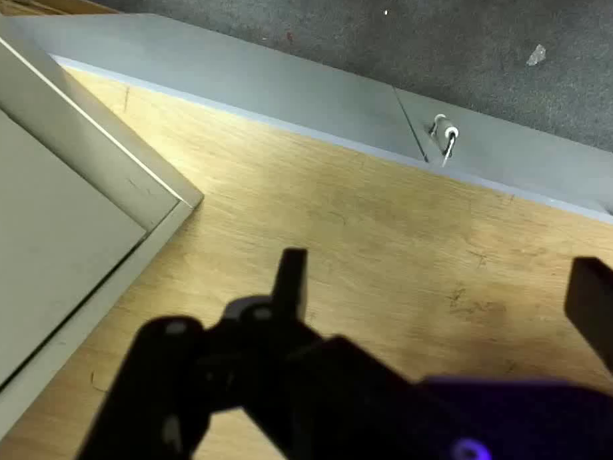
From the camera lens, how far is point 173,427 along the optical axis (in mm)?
88

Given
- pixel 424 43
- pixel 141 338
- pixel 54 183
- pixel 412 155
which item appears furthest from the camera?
pixel 424 43

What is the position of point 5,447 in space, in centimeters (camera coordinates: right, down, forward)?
(-36.9, 26.7, 62.7)

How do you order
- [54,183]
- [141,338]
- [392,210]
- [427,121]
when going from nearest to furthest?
[141,338] < [54,183] < [392,210] < [427,121]

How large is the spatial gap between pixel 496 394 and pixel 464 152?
0.616m

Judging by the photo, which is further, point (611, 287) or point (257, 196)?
point (257, 196)

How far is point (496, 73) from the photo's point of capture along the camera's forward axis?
1212 mm

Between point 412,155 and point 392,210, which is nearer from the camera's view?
point 392,210

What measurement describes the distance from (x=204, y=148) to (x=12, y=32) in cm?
16.8

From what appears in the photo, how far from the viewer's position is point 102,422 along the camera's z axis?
0.291 ft

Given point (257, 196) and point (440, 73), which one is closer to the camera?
point (257, 196)

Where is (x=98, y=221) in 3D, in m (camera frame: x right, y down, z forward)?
(-0.139, -0.006, 0.338)

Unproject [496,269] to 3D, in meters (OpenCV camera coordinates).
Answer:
(0.197, 0.041, 0.495)

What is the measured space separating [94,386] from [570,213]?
0.555 meters

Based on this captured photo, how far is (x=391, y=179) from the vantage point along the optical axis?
465mm

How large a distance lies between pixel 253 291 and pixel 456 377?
0.251 m

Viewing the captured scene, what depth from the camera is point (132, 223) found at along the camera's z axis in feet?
1.195

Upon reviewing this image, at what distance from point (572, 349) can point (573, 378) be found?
0.042 metres

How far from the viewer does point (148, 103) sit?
45.1cm

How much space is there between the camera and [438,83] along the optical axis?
123.6 centimetres

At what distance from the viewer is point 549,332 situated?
0.521m

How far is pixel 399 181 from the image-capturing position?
0.466 m
